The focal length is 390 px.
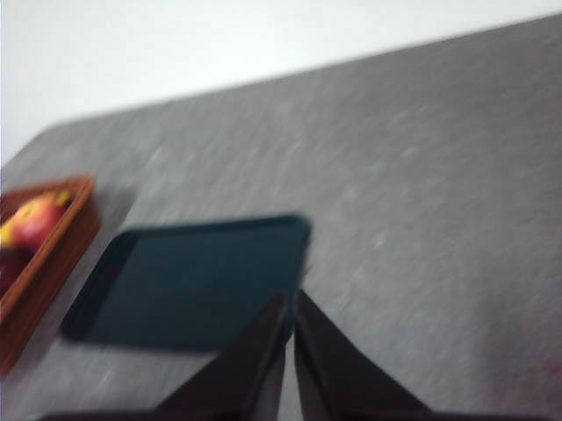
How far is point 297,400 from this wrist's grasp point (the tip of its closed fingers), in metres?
0.217

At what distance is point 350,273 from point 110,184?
45.2cm

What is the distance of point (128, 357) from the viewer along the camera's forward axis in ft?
1.262

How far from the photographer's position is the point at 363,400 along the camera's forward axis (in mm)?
68

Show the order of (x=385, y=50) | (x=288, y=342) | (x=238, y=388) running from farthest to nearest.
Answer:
(x=385, y=50) → (x=288, y=342) → (x=238, y=388)

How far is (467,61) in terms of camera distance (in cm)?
56.6

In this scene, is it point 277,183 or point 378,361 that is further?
point 277,183

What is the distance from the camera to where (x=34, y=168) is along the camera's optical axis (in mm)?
787

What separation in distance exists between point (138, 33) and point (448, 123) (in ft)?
1.923

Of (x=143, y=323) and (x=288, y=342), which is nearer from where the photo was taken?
(x=288, y=342)

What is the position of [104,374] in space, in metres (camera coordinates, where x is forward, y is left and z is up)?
(0.380, 0.175, -0.158)

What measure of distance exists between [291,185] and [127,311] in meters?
0.235

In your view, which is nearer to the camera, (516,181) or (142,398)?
(142,398)

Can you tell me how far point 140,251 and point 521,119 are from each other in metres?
0.472

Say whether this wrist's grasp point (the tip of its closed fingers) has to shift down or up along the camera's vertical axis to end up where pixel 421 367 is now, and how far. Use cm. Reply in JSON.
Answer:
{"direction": "down", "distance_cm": 8.8}

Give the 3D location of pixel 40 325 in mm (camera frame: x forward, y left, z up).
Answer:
(457, 284, -134)

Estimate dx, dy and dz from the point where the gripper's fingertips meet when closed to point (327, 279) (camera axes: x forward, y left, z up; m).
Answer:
(0.253, -0.036, -0.037)

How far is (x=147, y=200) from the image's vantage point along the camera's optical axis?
1.887ft

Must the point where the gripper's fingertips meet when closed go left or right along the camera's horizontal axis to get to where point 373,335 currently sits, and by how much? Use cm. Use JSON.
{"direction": "right", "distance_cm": 6.9}

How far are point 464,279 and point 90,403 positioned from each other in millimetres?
349

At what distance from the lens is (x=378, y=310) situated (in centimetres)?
33.8

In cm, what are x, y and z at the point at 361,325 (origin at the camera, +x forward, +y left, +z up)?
(33.3, -6.2, -9.8)

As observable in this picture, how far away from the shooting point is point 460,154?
439 mm

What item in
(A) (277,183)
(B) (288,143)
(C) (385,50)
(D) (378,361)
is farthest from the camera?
(C) (385,50)

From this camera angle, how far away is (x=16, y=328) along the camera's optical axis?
42.6 cm

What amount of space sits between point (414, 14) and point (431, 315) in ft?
1.642

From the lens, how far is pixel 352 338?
0.328m
